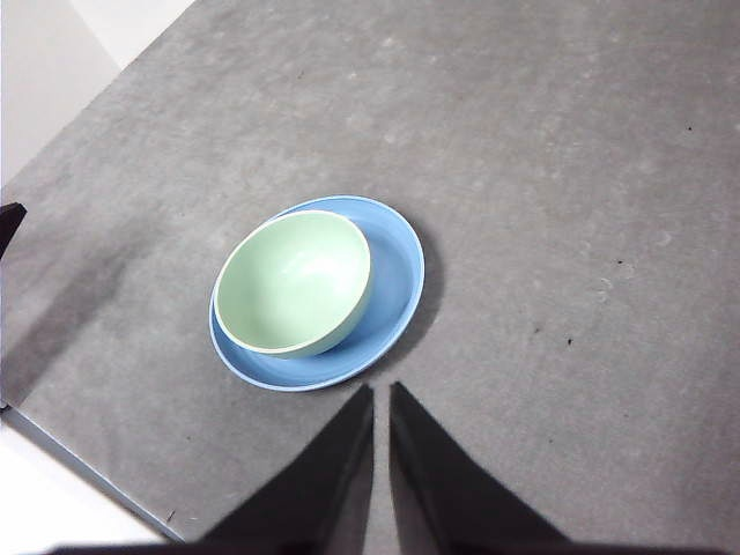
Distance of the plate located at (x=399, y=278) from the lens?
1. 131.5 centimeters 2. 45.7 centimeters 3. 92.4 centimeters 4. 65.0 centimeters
2

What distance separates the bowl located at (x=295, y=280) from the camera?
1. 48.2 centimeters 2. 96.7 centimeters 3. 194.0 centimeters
1

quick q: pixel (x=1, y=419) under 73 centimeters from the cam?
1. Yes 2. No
1

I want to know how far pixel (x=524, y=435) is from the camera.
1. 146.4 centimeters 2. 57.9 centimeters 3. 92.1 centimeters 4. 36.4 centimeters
4

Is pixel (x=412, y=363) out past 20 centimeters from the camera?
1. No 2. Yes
2

